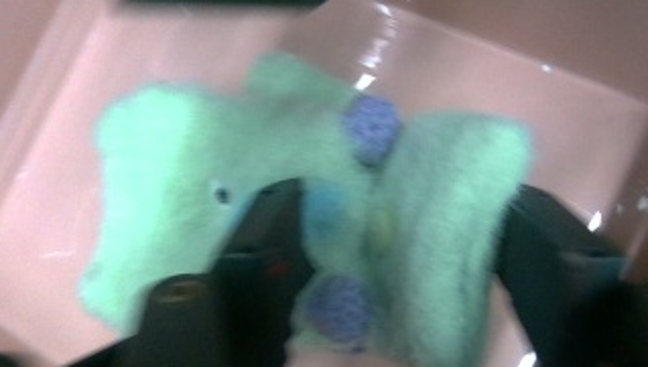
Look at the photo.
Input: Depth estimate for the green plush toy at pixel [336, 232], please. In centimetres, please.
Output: 9.7 cm
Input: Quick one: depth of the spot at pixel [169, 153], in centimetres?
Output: 10.4 cm
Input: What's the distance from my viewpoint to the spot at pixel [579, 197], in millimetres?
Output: 130 mm
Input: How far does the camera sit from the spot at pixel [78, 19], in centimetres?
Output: 19.5 cm
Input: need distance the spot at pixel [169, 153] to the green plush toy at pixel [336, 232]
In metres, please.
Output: 0.042 m
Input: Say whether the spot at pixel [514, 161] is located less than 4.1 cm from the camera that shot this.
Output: No
